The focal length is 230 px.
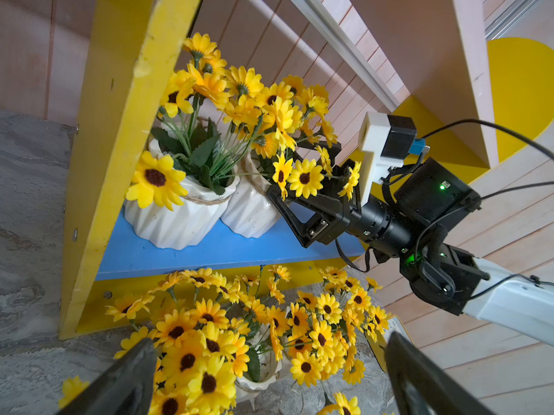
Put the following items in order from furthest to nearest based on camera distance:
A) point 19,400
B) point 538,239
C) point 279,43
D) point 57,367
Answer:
1. point 538,239
2. point 279,43
3. point 57,367
4. point 19,400

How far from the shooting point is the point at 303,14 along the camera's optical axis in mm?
411

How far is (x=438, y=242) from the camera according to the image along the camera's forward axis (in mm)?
270

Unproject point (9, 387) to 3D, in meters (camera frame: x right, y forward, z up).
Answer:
(-0.246, 0.201, -0.154)

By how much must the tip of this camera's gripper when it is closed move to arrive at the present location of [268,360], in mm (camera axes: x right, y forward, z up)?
(-9, 207, -136)

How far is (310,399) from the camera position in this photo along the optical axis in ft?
1.252

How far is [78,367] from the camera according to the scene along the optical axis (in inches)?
9.30

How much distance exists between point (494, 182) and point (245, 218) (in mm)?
728

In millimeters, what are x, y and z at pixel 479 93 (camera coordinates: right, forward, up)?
(164, 196, 87)

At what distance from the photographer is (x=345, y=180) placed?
26.0 centimetres

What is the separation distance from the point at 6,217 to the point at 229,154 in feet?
0.977

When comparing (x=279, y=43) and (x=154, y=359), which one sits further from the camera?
(x=279, y=43)

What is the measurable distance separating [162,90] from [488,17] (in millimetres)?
901

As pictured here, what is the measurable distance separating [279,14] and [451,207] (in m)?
0.410

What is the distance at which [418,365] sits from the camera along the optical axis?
7.7 centimetres

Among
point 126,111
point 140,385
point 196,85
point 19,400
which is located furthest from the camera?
point 19,400

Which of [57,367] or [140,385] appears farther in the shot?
[57,367]

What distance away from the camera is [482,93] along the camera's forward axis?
19.8cm

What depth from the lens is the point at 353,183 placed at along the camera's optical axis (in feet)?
0.813

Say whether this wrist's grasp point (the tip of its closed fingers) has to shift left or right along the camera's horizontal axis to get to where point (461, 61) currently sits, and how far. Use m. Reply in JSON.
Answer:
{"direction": "right", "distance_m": 0.128}

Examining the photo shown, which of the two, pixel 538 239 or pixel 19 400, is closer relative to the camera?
pixel 19 400

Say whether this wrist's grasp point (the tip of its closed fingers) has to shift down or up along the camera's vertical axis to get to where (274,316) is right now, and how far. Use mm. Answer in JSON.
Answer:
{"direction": "down", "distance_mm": 72}

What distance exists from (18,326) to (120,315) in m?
0.146

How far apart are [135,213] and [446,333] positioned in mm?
848

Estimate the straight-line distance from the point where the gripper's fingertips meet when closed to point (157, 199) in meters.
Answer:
0.102

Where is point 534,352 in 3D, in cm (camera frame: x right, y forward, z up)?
(61.5, 56.6, -32.5)

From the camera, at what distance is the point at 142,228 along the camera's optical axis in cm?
20.5
